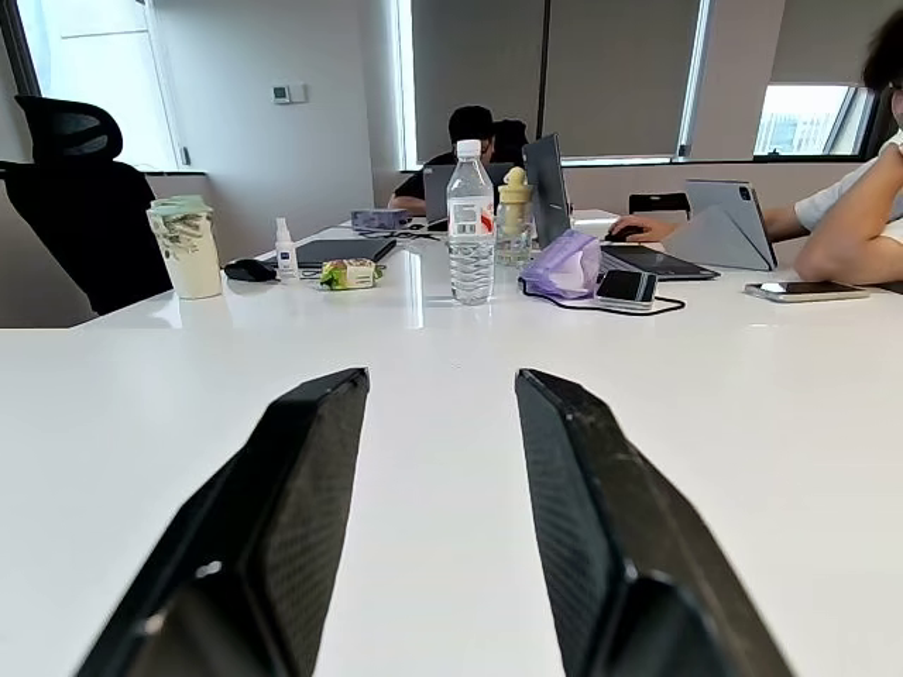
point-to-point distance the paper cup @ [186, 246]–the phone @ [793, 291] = 873 mm
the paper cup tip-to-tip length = 155 mm
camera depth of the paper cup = 624 mm
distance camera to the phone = 606 mm
